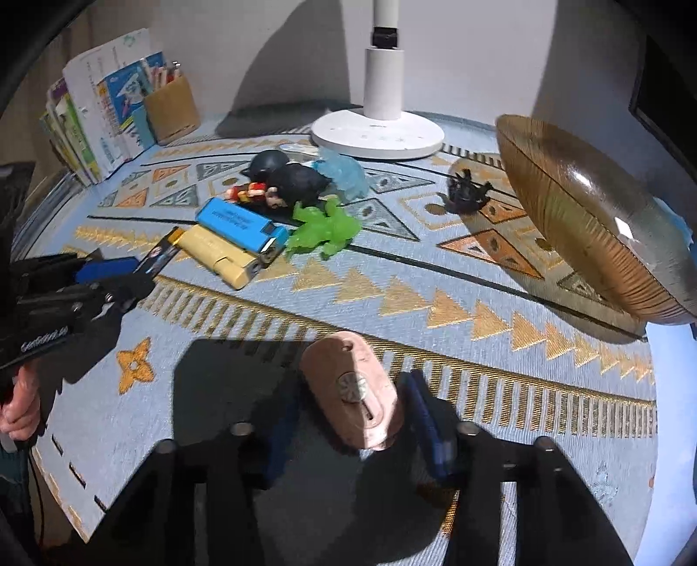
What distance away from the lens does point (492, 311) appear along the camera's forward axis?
147mm

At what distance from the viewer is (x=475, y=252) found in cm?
17.3

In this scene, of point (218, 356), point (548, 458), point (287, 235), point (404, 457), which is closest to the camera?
point (548, 458)

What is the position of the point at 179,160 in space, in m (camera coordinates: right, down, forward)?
(-0.251, -0.216, 0.287)

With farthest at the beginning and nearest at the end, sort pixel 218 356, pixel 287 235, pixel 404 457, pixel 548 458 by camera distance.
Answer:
pixel 287 235
pixel 218 356
pixel 404 457
pixel 548 458

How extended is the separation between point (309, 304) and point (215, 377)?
0.220 feet

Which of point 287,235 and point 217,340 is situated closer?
point 217,340

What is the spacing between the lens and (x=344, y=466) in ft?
0.345

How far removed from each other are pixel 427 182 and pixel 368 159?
0.067 metres

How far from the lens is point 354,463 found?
10.6 cm

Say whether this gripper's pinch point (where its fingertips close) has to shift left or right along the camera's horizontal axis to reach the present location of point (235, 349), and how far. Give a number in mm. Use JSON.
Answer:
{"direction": "left", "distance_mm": 65}

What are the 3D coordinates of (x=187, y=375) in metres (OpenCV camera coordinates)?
(-0.091, 0.038, 0.127)

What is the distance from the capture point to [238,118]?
0.356 m

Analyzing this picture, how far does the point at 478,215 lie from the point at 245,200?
0.603 feet

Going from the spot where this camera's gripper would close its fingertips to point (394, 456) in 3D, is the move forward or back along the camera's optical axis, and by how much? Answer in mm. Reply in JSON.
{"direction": "back", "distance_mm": 22}

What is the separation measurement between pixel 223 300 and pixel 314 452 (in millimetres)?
104

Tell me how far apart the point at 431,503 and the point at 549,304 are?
0.147 m

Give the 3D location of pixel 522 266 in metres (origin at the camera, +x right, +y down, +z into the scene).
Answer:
(0.126, -0.031, 0.167)

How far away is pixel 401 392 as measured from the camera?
0.119m

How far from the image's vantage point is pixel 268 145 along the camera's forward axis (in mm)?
276

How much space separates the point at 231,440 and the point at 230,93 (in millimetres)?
544

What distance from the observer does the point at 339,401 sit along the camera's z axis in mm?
112

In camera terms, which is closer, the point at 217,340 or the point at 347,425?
the point at 347,425

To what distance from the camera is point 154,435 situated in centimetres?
10.7

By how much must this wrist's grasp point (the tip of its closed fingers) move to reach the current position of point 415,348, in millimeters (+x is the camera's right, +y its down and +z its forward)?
(32, -16, 6)

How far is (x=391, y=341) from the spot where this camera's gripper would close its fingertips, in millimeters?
29
